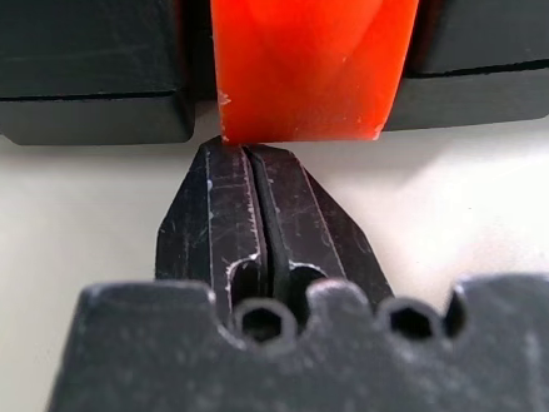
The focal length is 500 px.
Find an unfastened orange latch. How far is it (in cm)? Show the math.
Pixel: (313, 49)
Opposite edges: (212, 38), (411, 29)
Span in the image = sqrt((411 - 212)^2 + (38 - 29)^2) = 199 px
Real span: about 2.7 cm
Distance = focal length * real span / span in the image = 500 * 2.7 / 199 = 6.8 cm
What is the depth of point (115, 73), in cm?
7.5
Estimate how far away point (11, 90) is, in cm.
8.0
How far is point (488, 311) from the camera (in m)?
0.050
